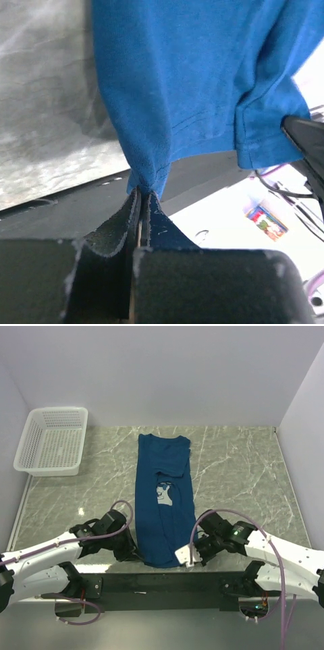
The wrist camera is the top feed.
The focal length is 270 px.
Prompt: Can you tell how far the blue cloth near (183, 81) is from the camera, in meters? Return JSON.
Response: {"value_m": 0.168}

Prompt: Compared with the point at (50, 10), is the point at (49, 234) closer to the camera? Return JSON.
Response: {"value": false}

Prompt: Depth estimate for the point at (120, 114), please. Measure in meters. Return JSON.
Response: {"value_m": 0.136}

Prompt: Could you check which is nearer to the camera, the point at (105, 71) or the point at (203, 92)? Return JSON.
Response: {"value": "point at (105, 71)"}

